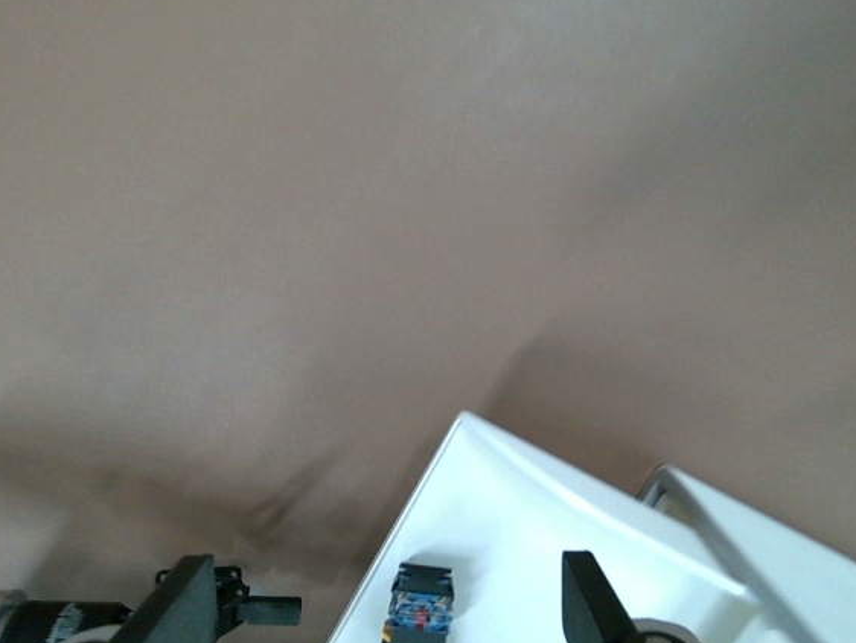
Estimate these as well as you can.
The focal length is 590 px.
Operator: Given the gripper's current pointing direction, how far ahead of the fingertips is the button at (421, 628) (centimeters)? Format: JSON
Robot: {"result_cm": 15.7}
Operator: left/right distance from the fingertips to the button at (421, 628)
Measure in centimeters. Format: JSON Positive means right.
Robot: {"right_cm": 0.9}
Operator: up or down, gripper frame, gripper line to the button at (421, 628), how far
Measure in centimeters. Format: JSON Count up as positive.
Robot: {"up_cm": -11.8}
